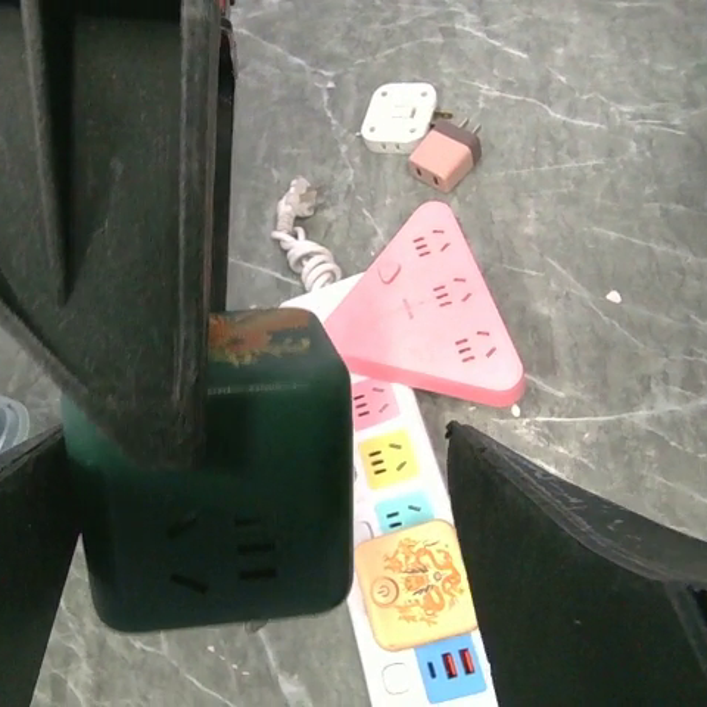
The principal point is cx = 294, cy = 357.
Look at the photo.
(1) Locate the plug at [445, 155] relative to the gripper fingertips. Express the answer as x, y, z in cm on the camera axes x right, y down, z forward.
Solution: 12.6, -17.7, 35.3
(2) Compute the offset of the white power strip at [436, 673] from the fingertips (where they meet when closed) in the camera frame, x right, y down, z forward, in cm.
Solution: 8.7, 16.1, 20.8
